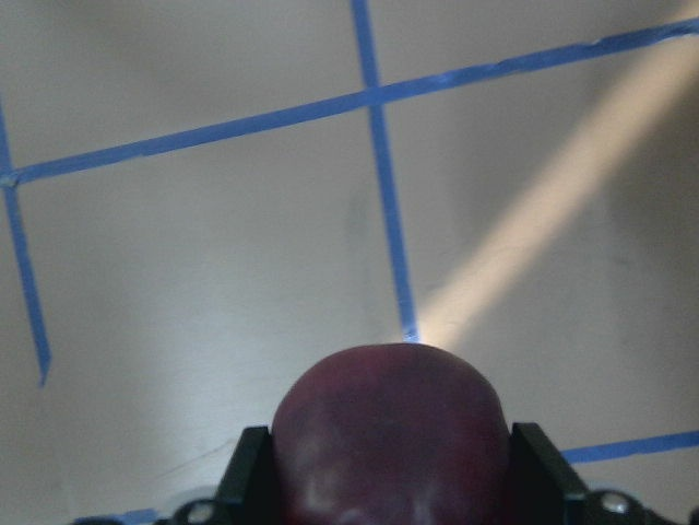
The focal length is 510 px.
farther from lens, the point at <354, 411> or the point at <181, 386>: The point at <181, 386>.
line length the point at <354, 411> to the point at <332, 423>: 7 mm.
camera range to the point at <418, 229>: 326 mm.
point-to-point distance the point at <413, 280>–the point at <181, 386>: 172 mm.
